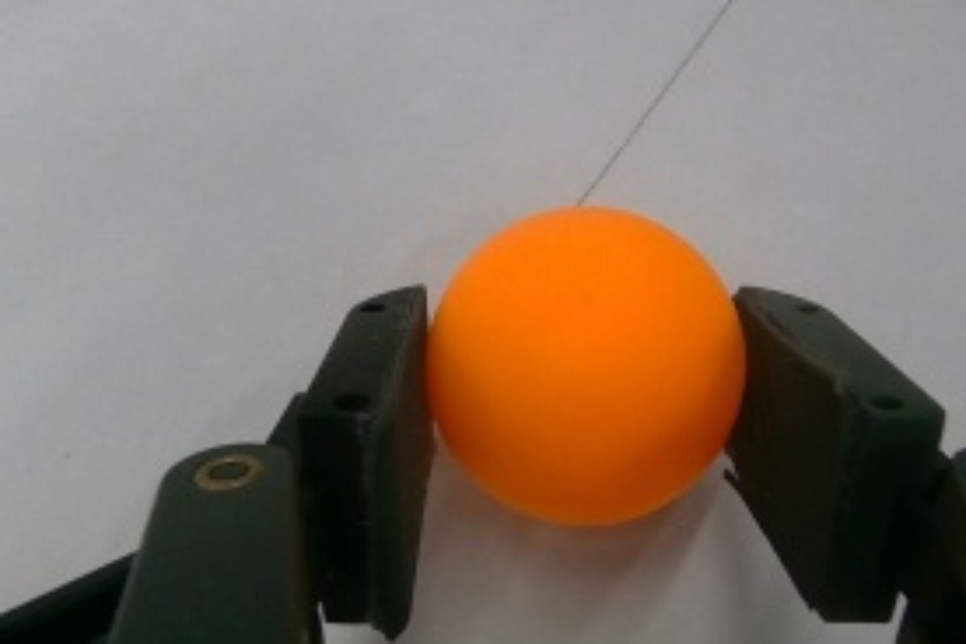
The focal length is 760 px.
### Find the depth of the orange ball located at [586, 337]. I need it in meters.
Approximately 0.088 m.

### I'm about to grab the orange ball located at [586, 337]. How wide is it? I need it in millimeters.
Approximately 39 mm.

